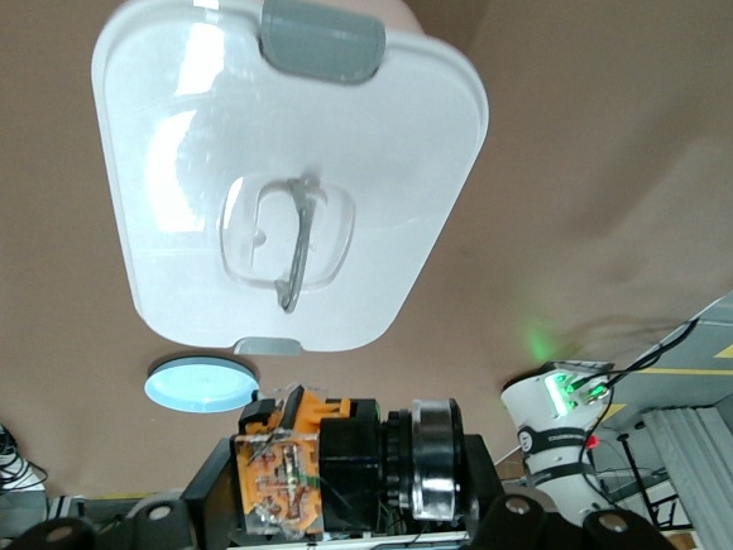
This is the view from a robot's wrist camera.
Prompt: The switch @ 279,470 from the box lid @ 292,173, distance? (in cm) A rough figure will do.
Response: 22

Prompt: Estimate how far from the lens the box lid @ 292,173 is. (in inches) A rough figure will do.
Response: 13

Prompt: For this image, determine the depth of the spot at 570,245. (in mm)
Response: 667

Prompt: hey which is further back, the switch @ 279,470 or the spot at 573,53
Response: spot at 573,53

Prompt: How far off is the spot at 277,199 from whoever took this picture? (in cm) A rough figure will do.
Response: 34

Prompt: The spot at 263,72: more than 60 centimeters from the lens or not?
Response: No

